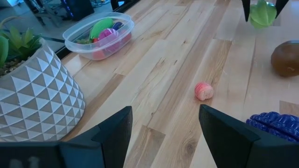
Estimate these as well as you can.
Question: Quick one: is the brown fruit at (285, 58) leftward of the tool tip?
(A) No
(B) Yes
Answer: A

Question: Point the gripper at the brown fruit at (285, 58): going by the camera picture, up or down?
(A) up
(B) down
Answer: A

